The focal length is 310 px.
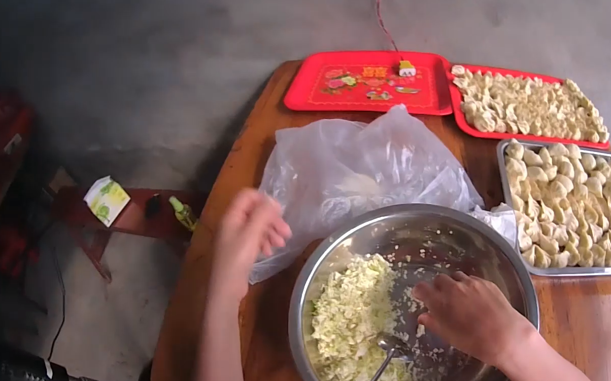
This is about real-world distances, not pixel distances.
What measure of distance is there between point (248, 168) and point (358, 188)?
24.3cm

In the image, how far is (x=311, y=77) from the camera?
73.4cm

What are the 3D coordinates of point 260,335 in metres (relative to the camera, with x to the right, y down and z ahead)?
(-0.070, 0.201, 0.403)

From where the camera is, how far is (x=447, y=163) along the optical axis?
45.2 cm

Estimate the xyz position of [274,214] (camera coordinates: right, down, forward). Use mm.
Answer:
(-35, 27, 355)

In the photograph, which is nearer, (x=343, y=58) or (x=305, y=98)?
(x=305, y=98)

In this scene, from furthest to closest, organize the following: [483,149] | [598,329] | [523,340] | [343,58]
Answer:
[343,58] → [483,149] → [598,329] → [523,340]

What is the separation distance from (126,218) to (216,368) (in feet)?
2.60

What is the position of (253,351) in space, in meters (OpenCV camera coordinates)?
(-0.081, 0.221, 0.391)

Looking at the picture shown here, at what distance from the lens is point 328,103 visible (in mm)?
670

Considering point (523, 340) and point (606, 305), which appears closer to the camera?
point (523, 340)

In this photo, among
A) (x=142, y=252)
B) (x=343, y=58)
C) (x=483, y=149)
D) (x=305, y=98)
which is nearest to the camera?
(x=483, y=149)

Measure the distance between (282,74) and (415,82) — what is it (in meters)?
0.34

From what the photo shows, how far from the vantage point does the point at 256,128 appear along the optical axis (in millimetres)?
673

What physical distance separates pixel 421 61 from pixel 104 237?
1.72 meters

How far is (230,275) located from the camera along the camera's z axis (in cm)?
30.9

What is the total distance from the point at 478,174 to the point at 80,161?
2.56 m

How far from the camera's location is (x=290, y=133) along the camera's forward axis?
1.755 ft

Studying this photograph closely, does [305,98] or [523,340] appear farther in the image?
[305,98]

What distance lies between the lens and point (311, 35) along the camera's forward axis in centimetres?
74.4

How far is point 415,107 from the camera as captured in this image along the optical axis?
61.6 centimetres

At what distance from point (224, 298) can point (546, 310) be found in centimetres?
41.6

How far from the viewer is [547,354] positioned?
0.608 feet
